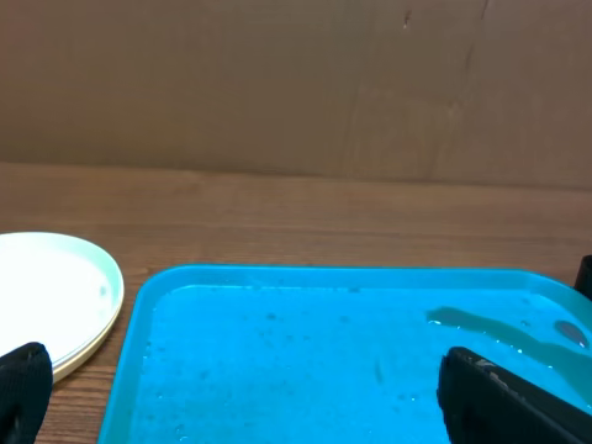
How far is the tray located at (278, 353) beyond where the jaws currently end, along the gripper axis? 16.3 cm in the pointing direction.
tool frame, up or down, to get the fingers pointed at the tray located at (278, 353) It's down in the gripper's frame.
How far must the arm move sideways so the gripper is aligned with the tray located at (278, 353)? 2.5 cm right.
